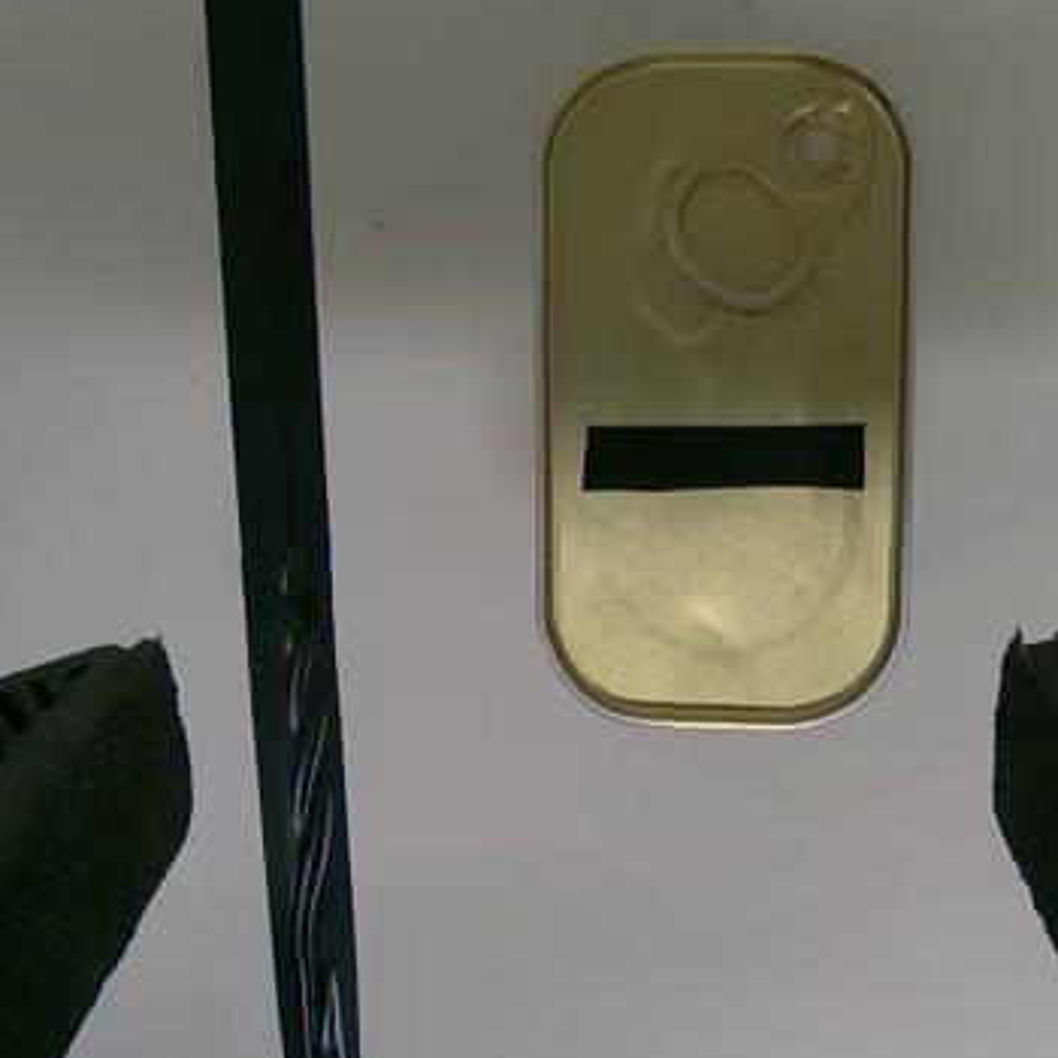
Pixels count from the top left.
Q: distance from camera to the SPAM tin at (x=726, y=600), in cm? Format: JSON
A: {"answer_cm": 18.4}
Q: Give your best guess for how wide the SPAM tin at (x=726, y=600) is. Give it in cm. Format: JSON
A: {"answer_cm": 5.5}
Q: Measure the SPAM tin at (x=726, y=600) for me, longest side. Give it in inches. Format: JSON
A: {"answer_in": 4.0}
